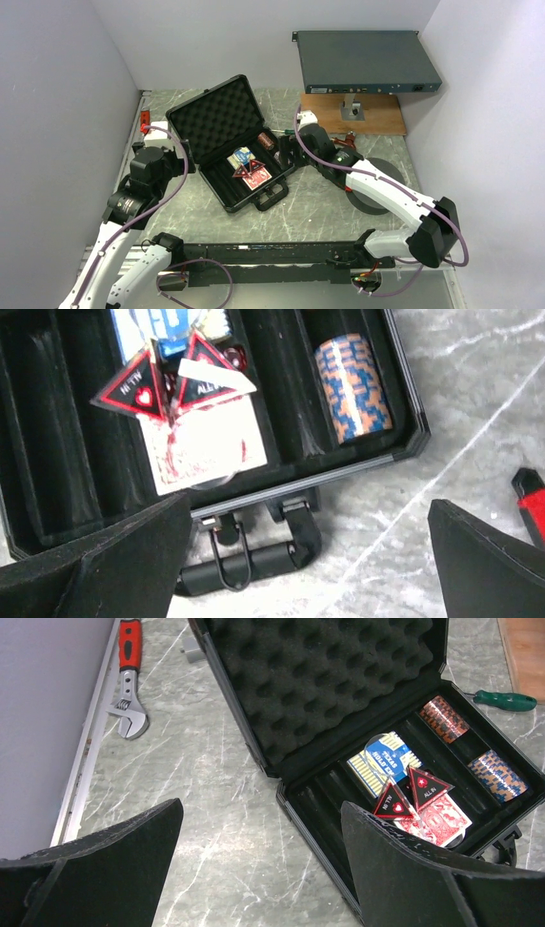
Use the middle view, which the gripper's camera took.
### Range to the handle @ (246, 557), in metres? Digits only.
0.313

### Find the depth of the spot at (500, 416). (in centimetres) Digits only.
28.7

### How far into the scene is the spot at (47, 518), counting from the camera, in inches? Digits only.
13.8

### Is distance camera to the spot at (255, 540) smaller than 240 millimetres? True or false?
False

